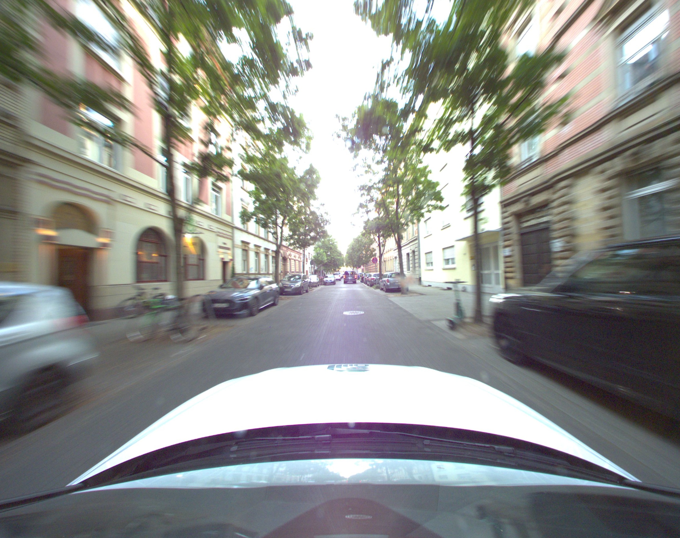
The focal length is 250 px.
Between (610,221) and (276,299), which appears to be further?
(276,299)

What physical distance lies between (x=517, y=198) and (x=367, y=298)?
8.18 meters

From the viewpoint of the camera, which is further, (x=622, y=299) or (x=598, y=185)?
(x=598, y=185)

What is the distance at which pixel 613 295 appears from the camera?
7.89 feet

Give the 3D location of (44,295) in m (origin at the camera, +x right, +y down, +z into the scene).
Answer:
(-3.46, 0.32, 2.94)

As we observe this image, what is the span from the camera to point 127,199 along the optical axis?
9335mm

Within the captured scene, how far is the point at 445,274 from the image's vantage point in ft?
58.8

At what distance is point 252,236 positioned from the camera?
2168cm

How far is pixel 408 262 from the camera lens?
97.2 ft

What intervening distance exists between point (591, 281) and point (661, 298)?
0.72 m

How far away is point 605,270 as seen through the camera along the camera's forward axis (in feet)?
8.67

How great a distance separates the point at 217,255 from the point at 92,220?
7420 millimetres

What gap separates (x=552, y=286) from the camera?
3019mm

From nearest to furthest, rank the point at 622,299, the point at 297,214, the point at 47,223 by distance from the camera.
the point at 622,299, the point at 47,223, the point at 297,214

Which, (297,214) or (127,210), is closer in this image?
(127,210)

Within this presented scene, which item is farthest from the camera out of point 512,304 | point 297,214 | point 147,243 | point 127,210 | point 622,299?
point 297,214

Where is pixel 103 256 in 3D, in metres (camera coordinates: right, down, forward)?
(-7.98, -0.35, 8.41)

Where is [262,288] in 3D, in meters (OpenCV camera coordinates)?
(-3.42, 0.84, 10.56)

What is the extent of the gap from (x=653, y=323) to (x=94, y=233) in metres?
12.6

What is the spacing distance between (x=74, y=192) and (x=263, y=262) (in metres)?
17.1

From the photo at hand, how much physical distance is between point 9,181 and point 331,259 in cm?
4590

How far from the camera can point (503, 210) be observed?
1097 centimetres

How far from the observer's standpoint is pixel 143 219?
10.1 metres
